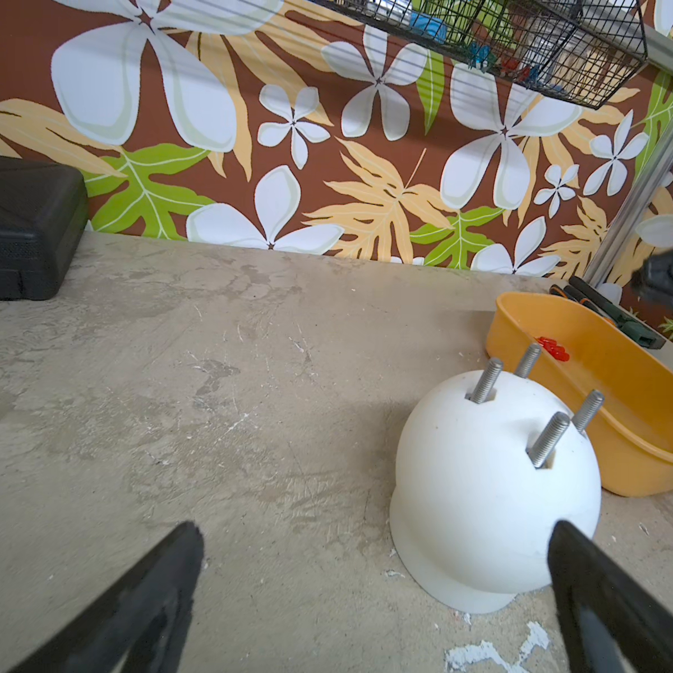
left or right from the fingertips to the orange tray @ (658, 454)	right
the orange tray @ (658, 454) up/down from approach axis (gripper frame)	12 cm down
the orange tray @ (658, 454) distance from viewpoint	29 cm
